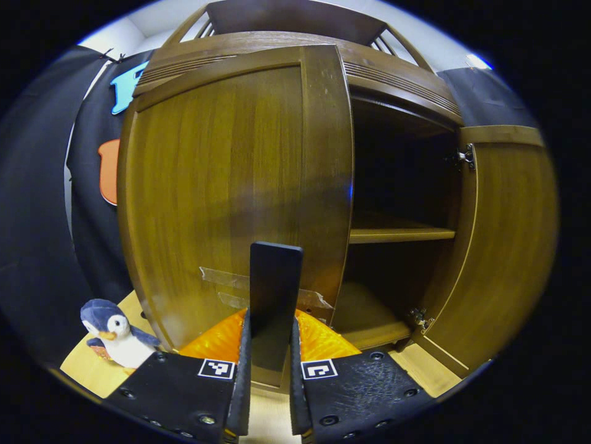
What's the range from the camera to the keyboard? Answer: This photo doesn't show any keyboard.
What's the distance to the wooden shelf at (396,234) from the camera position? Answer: 232 millimeters
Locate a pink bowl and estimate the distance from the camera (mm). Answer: I can't find the pink bowl in this picture.
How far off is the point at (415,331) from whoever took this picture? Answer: 303 millimeters
